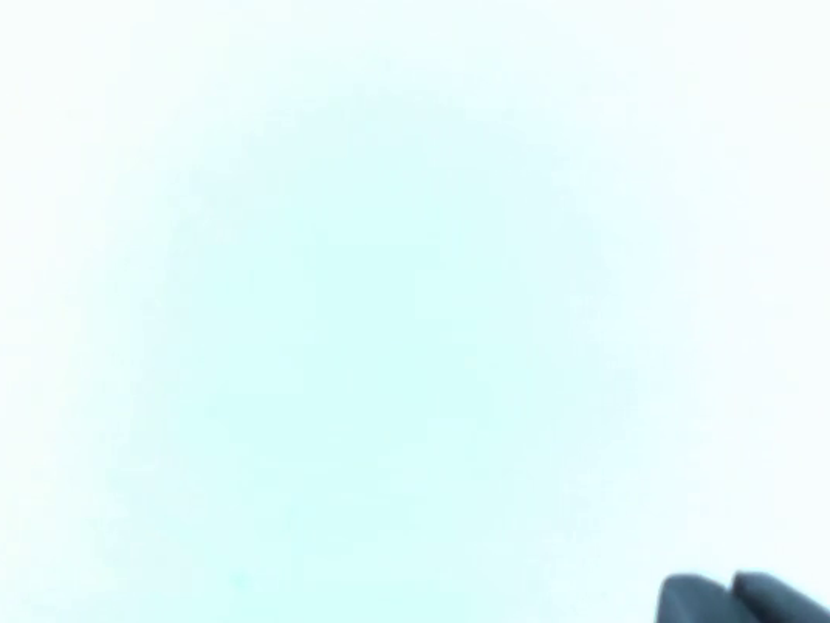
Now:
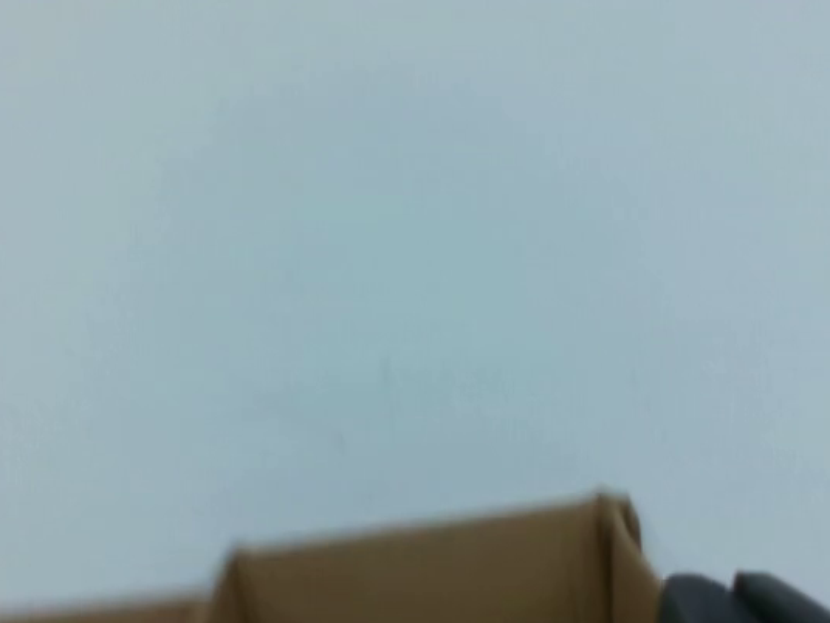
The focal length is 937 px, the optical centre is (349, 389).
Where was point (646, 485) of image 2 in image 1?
out of view
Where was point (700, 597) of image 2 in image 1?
on the gripper
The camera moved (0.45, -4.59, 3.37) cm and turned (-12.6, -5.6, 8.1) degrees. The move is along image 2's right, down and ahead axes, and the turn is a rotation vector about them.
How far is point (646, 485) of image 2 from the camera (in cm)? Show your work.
Match in image 1: out of view, so can't triangulate
Depth: about 64.8 cm
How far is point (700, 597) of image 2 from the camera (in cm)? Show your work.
Match in image 1: it moves with the camera, so can't triangulate
Depth: about 10.8 cm
